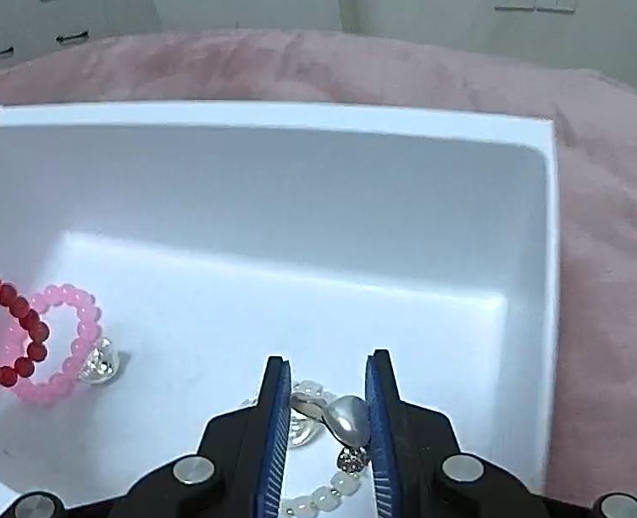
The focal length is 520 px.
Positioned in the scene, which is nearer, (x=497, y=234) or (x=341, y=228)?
(x=497, y=234)

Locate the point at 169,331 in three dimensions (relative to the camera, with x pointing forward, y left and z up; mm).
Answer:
(269, 79, -39)

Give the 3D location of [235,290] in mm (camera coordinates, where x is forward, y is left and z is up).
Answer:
(276, 44, -17)

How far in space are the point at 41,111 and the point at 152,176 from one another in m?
0.076

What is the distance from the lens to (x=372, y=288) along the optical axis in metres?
0.262

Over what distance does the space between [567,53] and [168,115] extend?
1.055 metres

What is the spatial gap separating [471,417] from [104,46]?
449 millimetres

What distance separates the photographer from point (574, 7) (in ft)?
2.925

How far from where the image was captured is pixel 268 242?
0.263 meters

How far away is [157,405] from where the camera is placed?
9.67 inches

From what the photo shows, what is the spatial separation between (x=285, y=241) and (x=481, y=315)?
103 millimetres

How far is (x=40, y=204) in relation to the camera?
297mm

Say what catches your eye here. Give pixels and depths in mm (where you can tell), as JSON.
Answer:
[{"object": "silver heart pendant", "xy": [348, 420], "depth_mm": 115}, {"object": "white bin", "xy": [551, 266], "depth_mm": 140}, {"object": "white pearl bracelet", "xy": [323, 499]}, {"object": "pink bead bracelet", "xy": [67, 342]}]

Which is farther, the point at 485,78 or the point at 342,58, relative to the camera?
the point at 342,58

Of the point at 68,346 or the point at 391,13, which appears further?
the point at 391,13

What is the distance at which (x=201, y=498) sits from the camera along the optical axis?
0.076 m

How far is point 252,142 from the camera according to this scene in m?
0.208

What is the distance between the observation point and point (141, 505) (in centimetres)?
7.2
